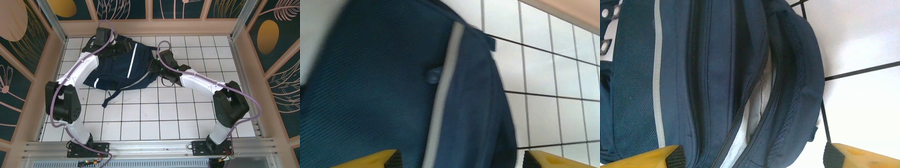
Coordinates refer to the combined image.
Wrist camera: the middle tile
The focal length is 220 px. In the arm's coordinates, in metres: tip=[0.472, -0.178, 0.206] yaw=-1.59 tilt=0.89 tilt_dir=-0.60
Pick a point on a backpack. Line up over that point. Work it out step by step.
Backpack: at (384, 87)
Where the gripper would land: (369, 145)
Offset right in the picture: about -0.008 m (measured parallel to the ground, though from here the point appears right of the landing spot)
Offset up in the picture: about 0.055 m
Picture right, in the arm's axes = (cos(yaw), sin(yaw)) = (cos(-1.59), sin(-1.59)) = (-0.019, -1.000)
Picture up, in the arm's axes = (-sin(yaw), cos(yaw)) = (1.000, -0.019)
Move = offset right * picture right + offset up * picture up = -0.008 * (-0.019, -1.000) + 0.055 * (1.000, -0.019) = (0.055, 0.007) m
Goal = tip + move = (0.472, -0.178) + (0.055, 0.007) = (0.527, -0.171) m
Length of the move = sqrt(0.055^2 + 0.007^2) = 0.055 m
Already lined up (within 0.02 m)? 0.055 >= 0.02, so no
